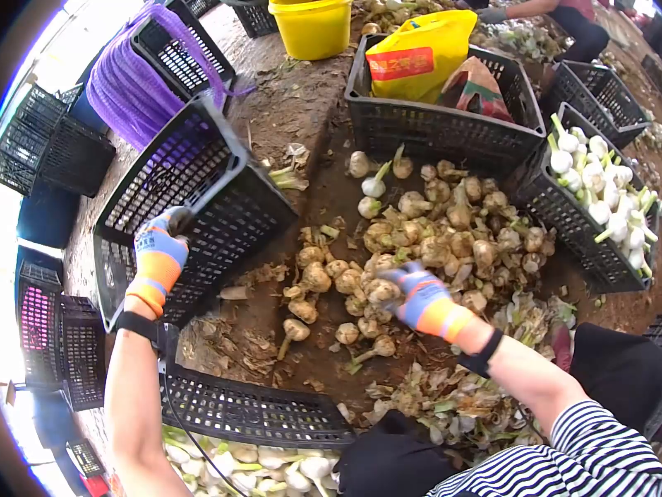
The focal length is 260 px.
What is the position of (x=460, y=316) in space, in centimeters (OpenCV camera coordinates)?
(18.5, 9.8, 32.3)

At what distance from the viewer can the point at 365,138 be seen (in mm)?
583

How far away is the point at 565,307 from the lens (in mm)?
456

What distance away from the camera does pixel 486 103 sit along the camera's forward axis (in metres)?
0.415

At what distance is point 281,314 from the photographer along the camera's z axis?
59.4 centimetres

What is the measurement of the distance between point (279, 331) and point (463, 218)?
1.647ft

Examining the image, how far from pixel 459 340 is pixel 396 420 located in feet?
0.812

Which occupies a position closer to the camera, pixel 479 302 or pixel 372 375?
pixel 479 302

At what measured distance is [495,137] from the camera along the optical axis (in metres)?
0.438

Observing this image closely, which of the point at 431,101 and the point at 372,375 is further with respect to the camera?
the point at 372,375

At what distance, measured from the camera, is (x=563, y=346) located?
404 millimetres

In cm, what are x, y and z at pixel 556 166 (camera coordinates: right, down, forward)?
(44.8, -17.6, 34.4)

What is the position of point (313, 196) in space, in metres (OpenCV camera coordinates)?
(-0.045, -0.132, 0.643)

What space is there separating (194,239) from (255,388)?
0.366 m

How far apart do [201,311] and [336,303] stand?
33.5cm

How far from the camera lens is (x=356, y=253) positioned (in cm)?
61.5

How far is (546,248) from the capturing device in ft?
1.526

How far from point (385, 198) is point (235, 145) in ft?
1.294

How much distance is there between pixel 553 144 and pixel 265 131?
0.690 metres

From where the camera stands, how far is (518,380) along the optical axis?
237mm
